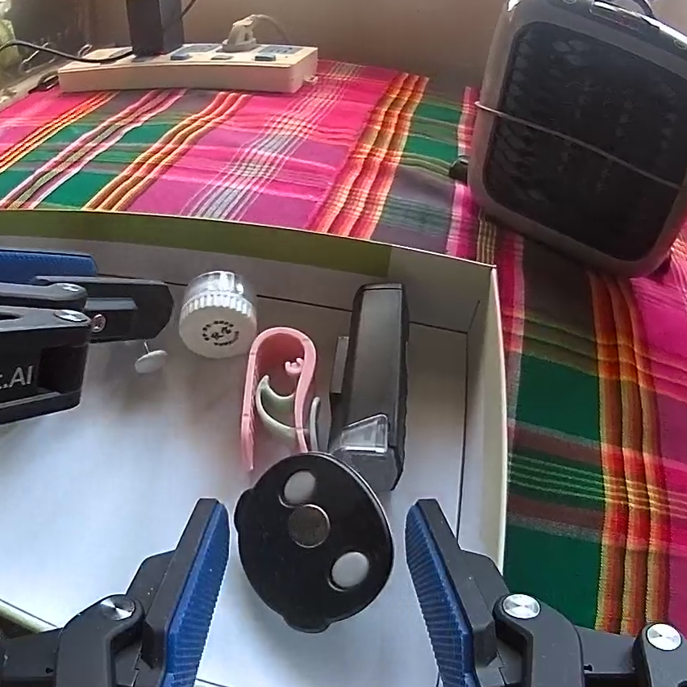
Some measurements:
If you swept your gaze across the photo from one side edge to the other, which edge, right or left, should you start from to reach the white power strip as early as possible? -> left
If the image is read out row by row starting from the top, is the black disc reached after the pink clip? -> yes
